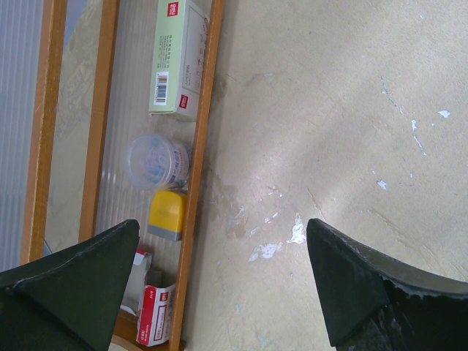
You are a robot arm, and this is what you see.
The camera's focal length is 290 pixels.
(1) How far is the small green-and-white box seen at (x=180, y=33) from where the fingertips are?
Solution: 20.6 centimetres.
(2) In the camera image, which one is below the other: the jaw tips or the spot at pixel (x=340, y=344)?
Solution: The spot at pixel (x=340, y=344).
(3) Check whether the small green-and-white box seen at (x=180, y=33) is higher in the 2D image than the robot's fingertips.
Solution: Yes.
